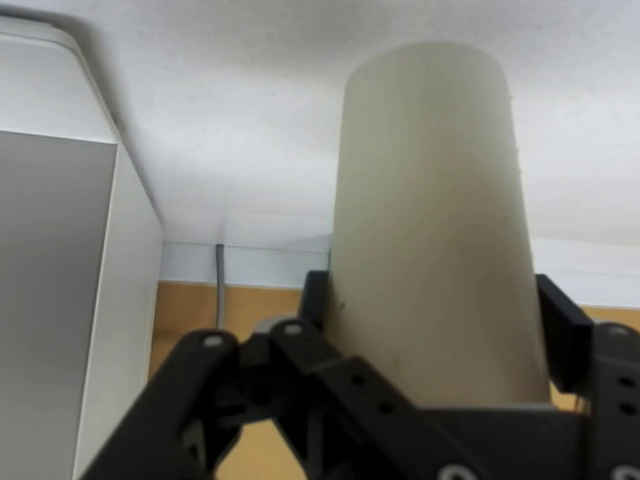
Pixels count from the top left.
Is the distance from the camera to point (122, 210) smaller than the distance from the camera to point (446, 259)?
[a] No
[b] Yes
[a] No
As seen in the photo, which lies farther from the camera: the white cup at (432, 201) or point (581, 232)?
[a] point (581, 232)
[b] the white cup at (432, 201)
[a] point (581, 232)
For point (107, 216) and point (193, 273), whose distance to the camera is larger?
[a] point (193, 273)
[b] point (107, 216)
[a] point (193, 273)
